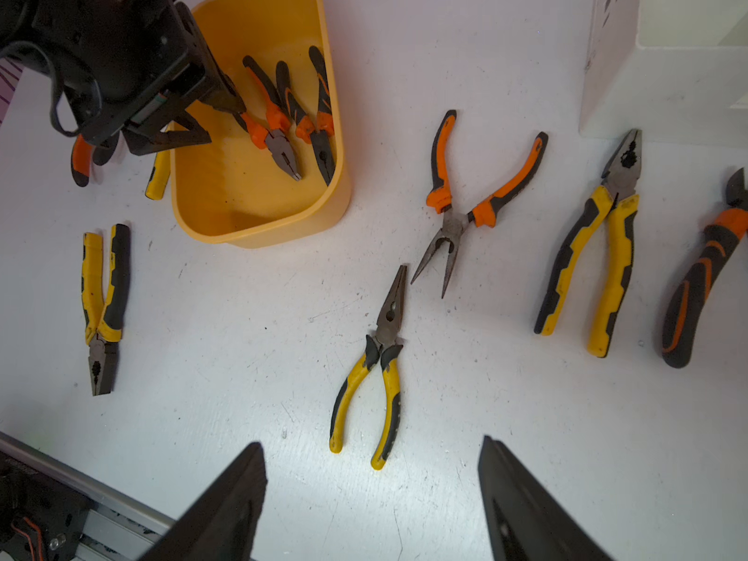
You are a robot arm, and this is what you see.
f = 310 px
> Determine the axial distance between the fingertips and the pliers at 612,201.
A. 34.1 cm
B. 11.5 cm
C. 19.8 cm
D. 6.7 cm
C
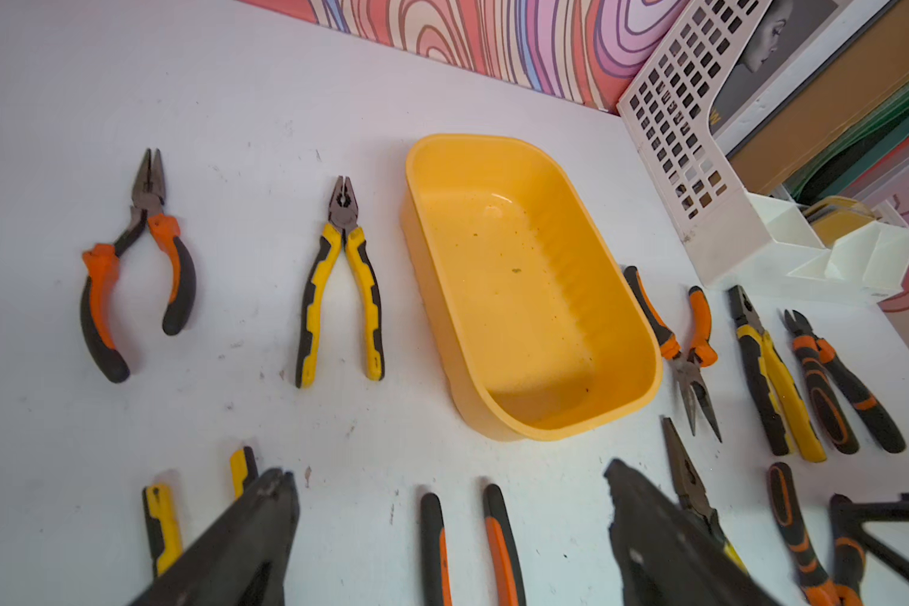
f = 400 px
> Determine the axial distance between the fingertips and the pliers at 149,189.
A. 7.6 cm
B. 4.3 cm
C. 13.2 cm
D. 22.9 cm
D
